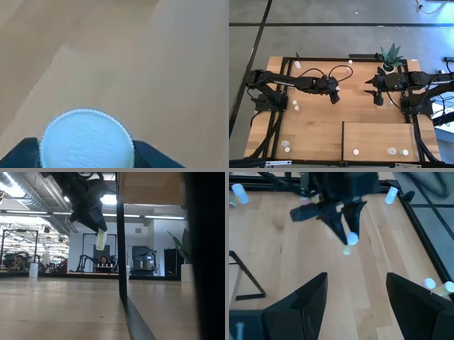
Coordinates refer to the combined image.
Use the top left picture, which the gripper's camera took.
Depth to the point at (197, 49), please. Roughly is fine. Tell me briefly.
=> 12in.
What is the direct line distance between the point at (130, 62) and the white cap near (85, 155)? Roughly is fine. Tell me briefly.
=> Estimated: 8in.
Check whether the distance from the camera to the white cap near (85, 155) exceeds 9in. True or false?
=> false
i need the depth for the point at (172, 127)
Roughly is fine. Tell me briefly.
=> Estimated at 11in.
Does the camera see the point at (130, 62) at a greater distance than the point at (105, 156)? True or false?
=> true
